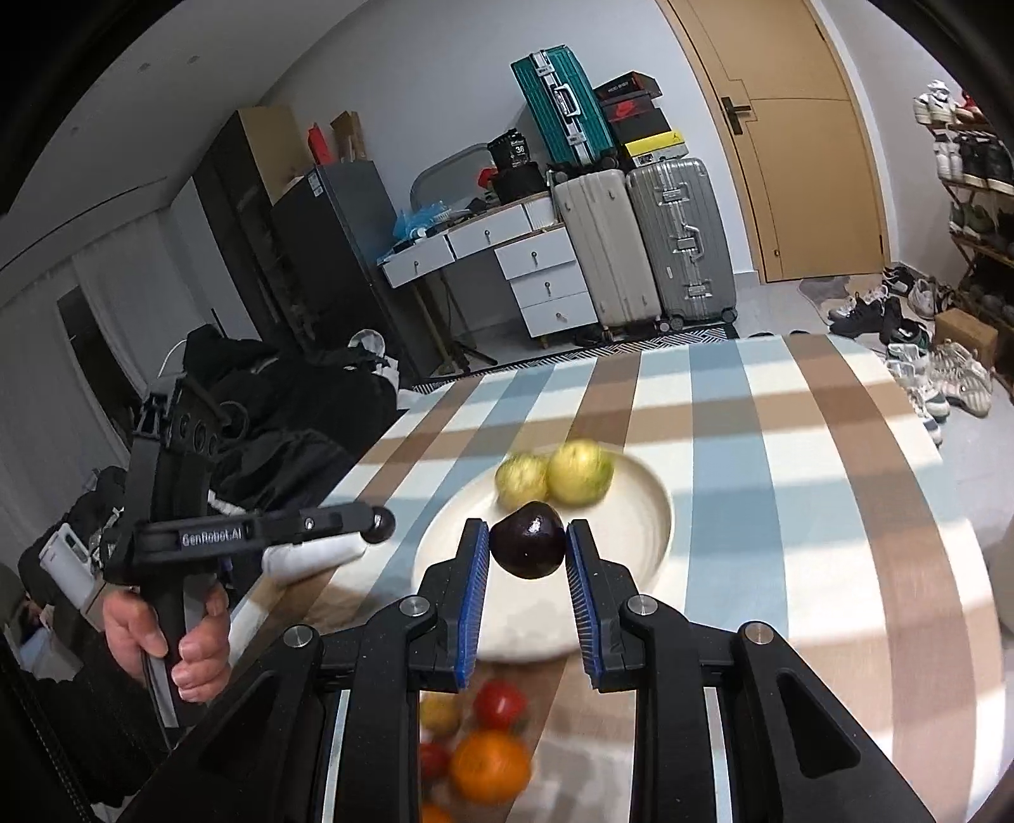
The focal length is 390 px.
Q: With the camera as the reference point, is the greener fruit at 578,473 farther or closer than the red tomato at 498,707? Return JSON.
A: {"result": "farther"}
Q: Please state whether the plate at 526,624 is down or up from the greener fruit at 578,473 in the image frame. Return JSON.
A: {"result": "down"}
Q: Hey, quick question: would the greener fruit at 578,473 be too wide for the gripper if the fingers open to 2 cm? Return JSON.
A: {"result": true}
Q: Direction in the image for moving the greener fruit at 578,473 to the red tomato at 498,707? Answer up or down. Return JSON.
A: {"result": "down"}
